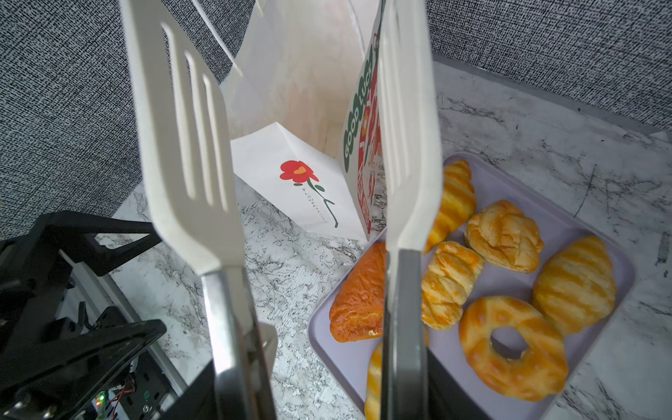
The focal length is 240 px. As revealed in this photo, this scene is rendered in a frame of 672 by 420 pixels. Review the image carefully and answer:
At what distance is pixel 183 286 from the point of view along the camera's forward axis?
1.429 feet

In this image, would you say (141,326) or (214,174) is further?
(141,326)

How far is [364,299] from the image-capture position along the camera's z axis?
12.54 inches

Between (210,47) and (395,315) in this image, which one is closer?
(395,315)

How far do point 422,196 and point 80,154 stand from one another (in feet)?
2.250

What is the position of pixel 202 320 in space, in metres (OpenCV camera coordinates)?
(-0.213, 0.193, 0.408)

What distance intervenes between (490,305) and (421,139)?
1.065ft

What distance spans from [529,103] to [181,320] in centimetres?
69.8

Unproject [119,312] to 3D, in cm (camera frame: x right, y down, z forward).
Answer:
(-38.7, 19.5, 44.1)

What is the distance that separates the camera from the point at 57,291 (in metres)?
0.192

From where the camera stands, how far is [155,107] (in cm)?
6.1

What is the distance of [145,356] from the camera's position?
1.317 feet

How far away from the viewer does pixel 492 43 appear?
419mm

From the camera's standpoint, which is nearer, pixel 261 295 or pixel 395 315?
pixel 395 315

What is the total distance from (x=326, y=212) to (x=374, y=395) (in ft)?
0.737

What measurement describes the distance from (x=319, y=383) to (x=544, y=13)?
61.2 cm

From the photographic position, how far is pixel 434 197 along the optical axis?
63 mm

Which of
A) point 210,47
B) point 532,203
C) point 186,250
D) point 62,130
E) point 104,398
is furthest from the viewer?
point 210,47

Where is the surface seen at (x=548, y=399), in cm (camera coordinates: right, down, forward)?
(26.7, 22.1, 28.1)

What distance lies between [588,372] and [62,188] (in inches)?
36.06

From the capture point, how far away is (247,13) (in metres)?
0.622

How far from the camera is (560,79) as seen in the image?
395mm

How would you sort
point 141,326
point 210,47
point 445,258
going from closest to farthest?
point 141,326 < point 445,258 < point 210,47
